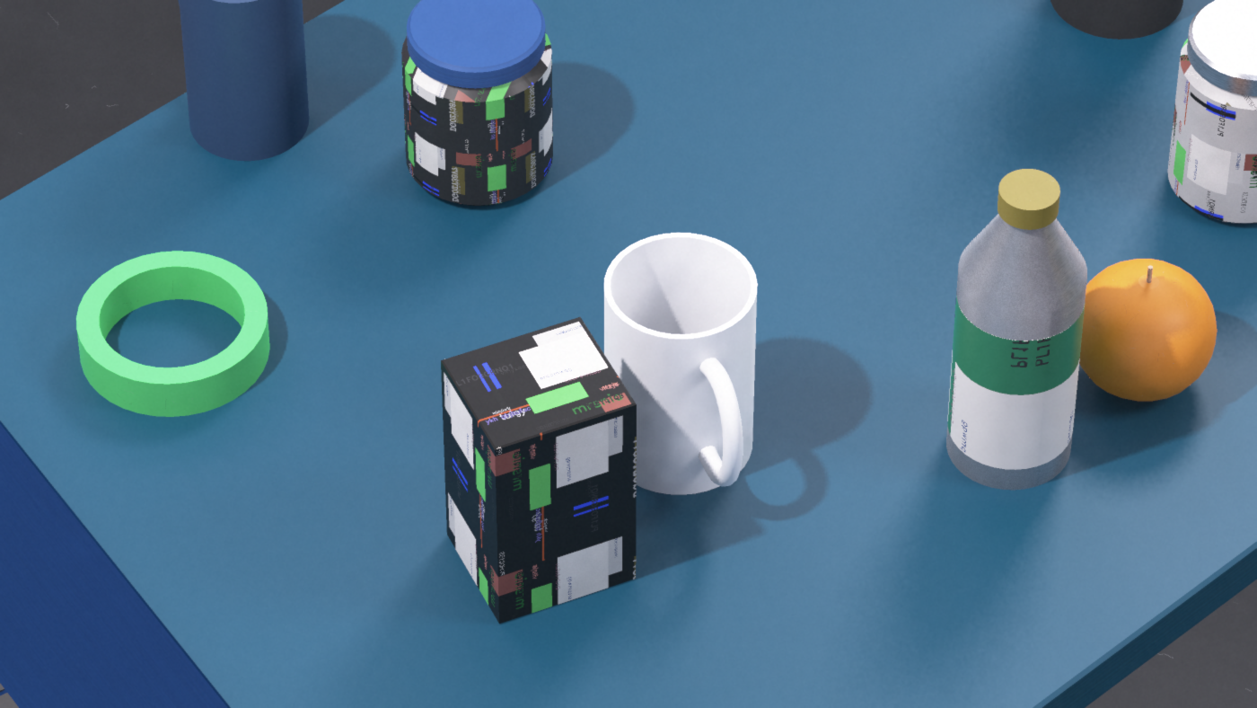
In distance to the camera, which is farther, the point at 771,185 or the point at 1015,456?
the point at 771,185

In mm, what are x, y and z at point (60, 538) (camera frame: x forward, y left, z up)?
(2404, 285, -92)

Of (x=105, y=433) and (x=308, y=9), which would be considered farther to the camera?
(x=308, y=9)

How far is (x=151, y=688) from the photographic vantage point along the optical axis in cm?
233.3

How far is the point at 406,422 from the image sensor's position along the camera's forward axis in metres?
2.48

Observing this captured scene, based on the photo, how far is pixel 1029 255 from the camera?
235.0 cm

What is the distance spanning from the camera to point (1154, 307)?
8.025 ft

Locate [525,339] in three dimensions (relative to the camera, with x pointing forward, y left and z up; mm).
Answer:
(2345, 50, 7)

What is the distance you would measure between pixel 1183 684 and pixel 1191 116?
757 mm

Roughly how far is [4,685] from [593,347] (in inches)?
13.03

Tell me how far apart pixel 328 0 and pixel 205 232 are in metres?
1.16

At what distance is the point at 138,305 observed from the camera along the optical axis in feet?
8.33

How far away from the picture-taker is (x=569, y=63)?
8.794ft

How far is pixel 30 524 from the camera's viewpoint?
2411mm

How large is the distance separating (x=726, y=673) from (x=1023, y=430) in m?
0.20

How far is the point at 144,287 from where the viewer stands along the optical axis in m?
2.53

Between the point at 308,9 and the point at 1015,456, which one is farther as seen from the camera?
the point at 308,9

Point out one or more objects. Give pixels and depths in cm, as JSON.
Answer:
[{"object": "jar", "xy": [478, 99], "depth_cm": 253.7}, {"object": "mug", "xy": [685, 358], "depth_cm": 237.5}]
